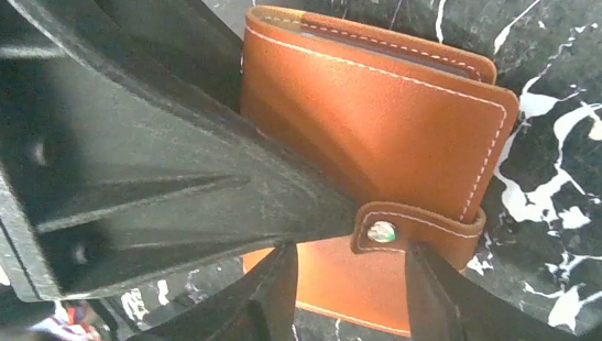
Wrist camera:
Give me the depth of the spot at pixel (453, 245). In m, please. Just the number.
0.134
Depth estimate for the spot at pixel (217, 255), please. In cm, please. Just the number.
13.4
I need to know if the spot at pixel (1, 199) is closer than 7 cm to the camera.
no
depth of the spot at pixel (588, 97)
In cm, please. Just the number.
11.2
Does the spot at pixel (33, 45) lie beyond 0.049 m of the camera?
yes
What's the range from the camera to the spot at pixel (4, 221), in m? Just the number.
0.113
